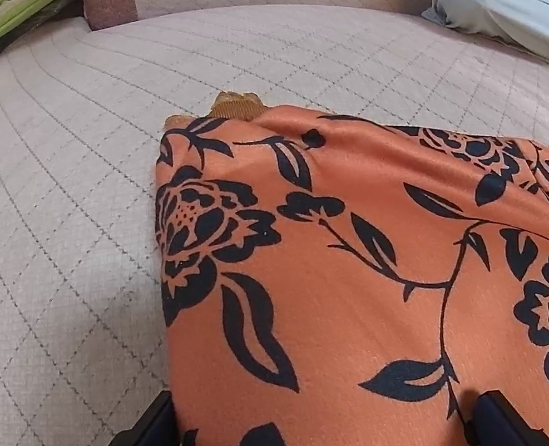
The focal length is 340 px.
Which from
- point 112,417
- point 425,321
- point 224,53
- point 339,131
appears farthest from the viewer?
point 224,53

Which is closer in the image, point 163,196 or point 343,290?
point 343,290

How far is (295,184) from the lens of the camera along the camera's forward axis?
149 millimetres

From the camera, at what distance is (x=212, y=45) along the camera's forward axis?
0.312 metres

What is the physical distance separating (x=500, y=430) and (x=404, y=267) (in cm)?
6.3

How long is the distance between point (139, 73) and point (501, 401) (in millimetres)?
348

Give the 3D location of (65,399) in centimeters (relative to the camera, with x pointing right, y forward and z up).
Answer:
(-10.5, 12.6, -7.5)

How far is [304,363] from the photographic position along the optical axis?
0.279 ft

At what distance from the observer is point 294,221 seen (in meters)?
0.122

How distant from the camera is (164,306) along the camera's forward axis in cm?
11.7

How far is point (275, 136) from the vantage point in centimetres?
16.1

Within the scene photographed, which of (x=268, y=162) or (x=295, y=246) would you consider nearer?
(x=295, y=246)

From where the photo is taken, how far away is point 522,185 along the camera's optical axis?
0.497ft

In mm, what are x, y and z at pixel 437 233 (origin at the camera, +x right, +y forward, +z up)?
(63, 123, -2)

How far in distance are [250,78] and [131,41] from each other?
0.195m

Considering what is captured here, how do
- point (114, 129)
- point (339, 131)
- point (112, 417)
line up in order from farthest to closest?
point (114, 129)
point (339, 131)
point (112, 417)

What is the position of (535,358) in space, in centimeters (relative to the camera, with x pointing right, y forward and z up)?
(9.1, 8.7, -4.4)

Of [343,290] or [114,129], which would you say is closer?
[343,290]

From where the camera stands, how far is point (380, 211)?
0.133m

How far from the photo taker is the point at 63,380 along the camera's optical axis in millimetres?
131

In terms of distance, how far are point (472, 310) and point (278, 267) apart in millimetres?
68

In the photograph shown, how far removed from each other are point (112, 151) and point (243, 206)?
0.144 meters

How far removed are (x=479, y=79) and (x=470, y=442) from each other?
1.184 feet
